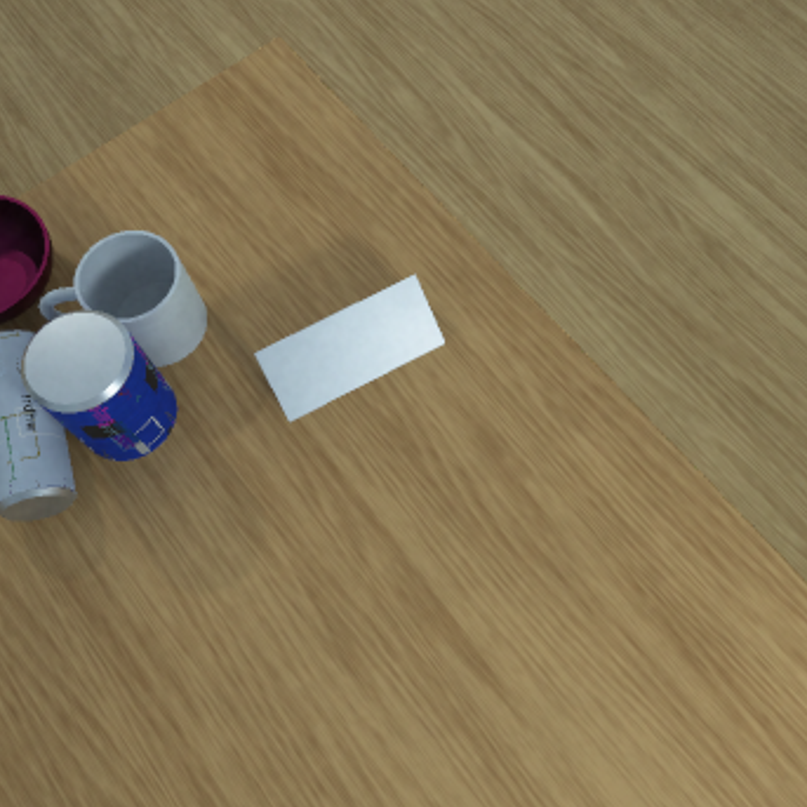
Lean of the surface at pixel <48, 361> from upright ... 90°
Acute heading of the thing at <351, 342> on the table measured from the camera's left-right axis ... 28°
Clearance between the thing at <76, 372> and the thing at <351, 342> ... 6.8 centimeters
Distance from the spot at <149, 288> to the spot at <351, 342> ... 17.7 centimeters
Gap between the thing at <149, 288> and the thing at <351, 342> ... 6.0 centimeters
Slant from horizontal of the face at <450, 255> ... 0°
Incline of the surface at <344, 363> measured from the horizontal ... 40°
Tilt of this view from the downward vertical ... 22°
